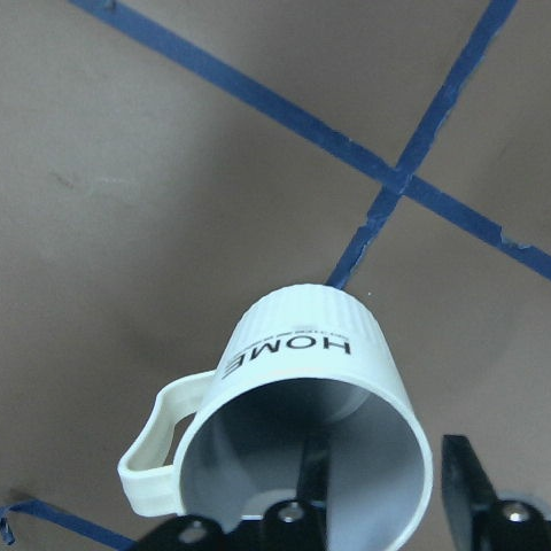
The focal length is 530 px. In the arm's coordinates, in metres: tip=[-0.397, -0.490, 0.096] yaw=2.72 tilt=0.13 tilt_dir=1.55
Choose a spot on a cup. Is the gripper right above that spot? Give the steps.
Cup: pixel (307, 367)
Spot straight below the gripper: (359, 345)
Error right in the picture ~ -0.022 m
Error up in the picture ~ 0.030 m (measured in the arm's xy plane; from this camera angle, the point appears below the landing spot)
Picture right, in the arm's axes = (cos(yaw), sin(yaw)) = (cos(2.72), sin(2.72)) = (-0.912, 0.409)
Picture up, in the arm's axes = (-sin(yaw), cos(yaw)) = (-0.409, -0.912)
Move = error right * picture right + error up * picture up = -0.022 * (-0.912, 0.409) + 0.030 * (-0.409, -0.912) = (0.008, -0.036) m
New position = tip + move = (-0.397, -0.490) + (0.008, -0.036) = (-0.389, -0.526) m
Length of the move = sqrt(0.008**2 + (-0.036)**2) = 0.037 m
Lined up (within 0.02 m)? 0.037 >= 0.02, so no
